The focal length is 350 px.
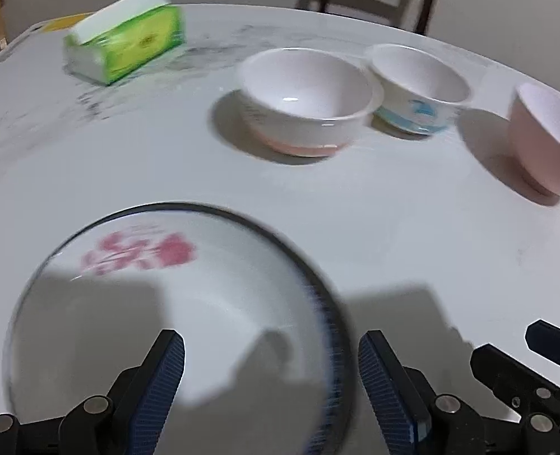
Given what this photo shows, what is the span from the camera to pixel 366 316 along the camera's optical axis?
215 millimetres

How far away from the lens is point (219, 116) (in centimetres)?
32.0

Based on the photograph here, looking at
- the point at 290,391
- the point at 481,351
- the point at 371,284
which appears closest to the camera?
the point at 481,351

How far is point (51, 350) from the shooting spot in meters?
0.158

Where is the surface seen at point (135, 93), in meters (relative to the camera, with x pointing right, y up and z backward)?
(-0.158, 0.150, -0.338)

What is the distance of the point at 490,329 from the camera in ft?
0.704

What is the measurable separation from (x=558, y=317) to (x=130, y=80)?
1.665ft

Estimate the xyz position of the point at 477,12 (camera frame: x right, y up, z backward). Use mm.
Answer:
(701, 775, -904)

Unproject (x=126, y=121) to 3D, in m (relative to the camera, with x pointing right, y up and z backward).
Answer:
(-0.152, 0.107, -0.309)

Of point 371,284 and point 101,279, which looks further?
point 371,284

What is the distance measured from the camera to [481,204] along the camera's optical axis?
0.943ft

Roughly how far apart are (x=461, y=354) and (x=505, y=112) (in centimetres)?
38.9

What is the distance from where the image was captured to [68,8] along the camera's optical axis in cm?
90.0

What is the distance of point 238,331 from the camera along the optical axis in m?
0.191

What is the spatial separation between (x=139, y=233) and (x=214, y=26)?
16.06 inches

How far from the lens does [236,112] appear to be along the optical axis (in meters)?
0.325

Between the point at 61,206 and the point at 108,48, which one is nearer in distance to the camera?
the point at 61,206

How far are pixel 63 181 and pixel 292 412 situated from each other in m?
0.261

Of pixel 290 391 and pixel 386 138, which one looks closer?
pixel 290 391

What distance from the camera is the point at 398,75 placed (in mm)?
347

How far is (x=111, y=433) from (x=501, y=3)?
4.691 ft

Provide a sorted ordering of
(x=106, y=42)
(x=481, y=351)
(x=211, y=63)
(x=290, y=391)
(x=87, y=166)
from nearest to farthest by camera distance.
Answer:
(x=481, y=351) → (x=290, y=391) → (x=87, y=166) → (x=106, y=42) → (x=211, y=63)

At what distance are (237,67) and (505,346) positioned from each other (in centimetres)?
39.5
